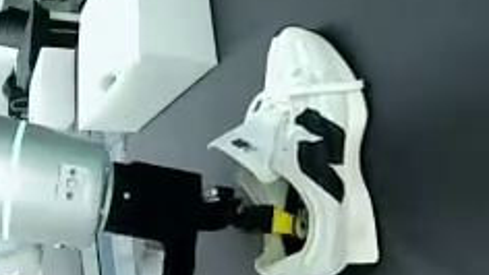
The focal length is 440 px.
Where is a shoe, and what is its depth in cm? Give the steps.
Pixel: (295, 145)
Opposite edges: (241, 180), (363, 133)
Apparent size = sqrt((363 - 241)^2 + (180 - 133)^2) = 131 px
True size ≈ 13.8 cm
Distance = focal length * true size / apparent size = 440 * 13.8 / 131 = 46.4 cm
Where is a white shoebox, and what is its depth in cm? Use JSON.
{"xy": [148, 27], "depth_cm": 63.2}
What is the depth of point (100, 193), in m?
0.319
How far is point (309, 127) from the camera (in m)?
0.436
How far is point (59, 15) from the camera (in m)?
3.854
